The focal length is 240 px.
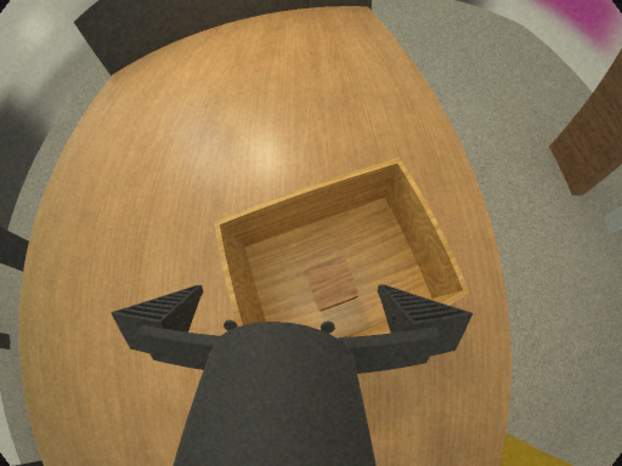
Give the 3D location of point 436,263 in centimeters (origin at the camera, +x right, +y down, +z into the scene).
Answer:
(9.2, 2.3, 15.5)

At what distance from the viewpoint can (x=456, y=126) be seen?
98.8 centimetres

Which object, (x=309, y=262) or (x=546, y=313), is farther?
(x=546, y=313)

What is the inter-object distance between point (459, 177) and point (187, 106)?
401 millimetres

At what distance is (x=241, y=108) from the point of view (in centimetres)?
28.7

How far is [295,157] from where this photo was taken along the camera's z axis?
0.803 ft

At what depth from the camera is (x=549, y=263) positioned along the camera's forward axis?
2.271 ft

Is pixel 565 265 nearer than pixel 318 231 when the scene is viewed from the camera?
No

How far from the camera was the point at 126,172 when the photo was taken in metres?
0.275

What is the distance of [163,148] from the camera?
27.9 cm

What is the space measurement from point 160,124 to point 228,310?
319mm

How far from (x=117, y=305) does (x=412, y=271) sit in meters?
0.320

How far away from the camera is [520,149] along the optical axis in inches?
35.97

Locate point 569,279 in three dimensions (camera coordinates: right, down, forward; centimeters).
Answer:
(126.9, 23.0, 64.4)

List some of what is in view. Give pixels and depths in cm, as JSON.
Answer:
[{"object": "bin", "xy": [326, 229], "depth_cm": 20.9}, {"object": "cube", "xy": [332, 283], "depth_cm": 16.2}]

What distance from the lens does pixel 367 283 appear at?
0.189 m

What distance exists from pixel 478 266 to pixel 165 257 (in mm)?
315

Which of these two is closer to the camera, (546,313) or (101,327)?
(101,327)
